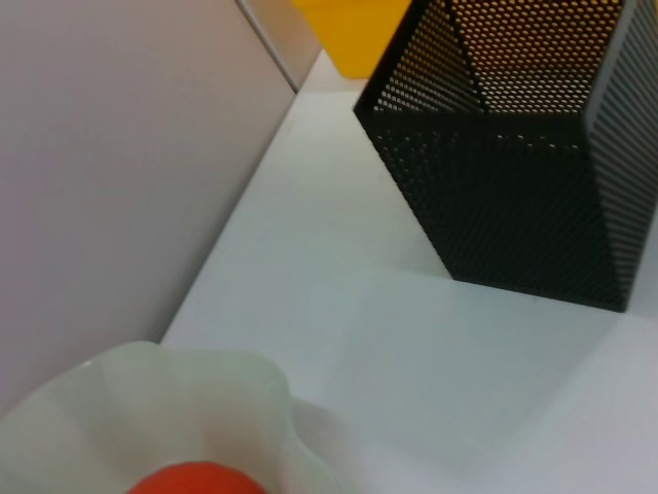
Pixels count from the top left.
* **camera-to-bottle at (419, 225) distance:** Bottle not visible.
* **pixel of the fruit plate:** (207, 413)
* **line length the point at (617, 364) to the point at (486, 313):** 2.1in.
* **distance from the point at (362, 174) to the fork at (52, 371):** No fork visible.
